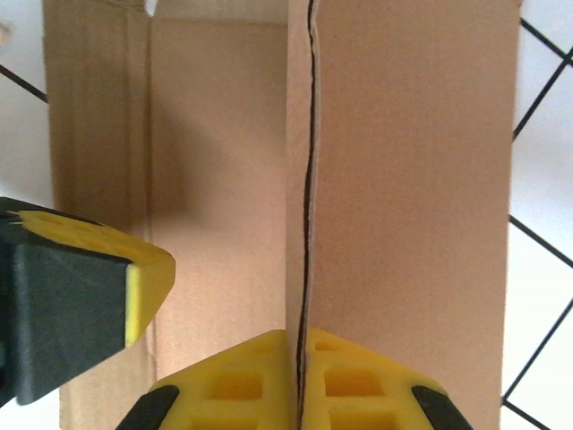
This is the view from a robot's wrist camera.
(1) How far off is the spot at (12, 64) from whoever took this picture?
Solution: The photo places the spot at (12, 64) at a depth of 19.3 cm.
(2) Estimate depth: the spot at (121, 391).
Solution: The z-distance from the camera to the spot at (121, 391) is 21.1 cm.
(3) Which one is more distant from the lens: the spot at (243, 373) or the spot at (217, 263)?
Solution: Of the spot at (243, 373) and the spot at (217, 263), the one farther from the camera is the spot at (217, 263).
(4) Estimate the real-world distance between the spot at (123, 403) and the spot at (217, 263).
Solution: The segment joining the spot at (123, 403) and the spot at (217, 263) has a length of 10.2 cm.
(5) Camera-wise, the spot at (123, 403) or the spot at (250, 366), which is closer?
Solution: In the depth comparison of the spot at (123, 403) and the spot at (250, 366), the closer one is the spot at (250, 366).
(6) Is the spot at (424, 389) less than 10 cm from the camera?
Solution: Yes.
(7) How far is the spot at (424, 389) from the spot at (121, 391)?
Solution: The 3D distance between the spot at (424, 389) and the spot at (121, 391) comes to 20.7 cm.
